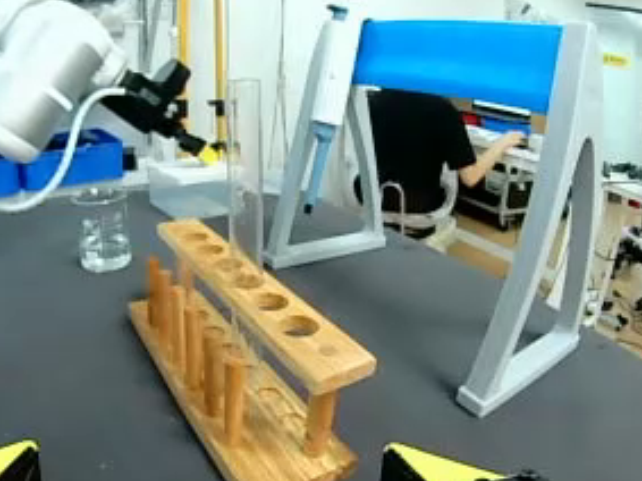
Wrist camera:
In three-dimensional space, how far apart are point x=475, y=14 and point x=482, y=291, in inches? Around 151.8 in.
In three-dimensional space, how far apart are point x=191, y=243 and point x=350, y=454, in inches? Around 7.6 in.
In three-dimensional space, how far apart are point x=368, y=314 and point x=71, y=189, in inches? Around 64.5 in.
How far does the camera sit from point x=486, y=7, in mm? I'd estimate 3674 mm.
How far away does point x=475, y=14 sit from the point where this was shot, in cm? Roughly 360.8 cm.
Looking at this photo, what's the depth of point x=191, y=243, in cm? Point x=191, y=243 sits about 35.0 cm away.
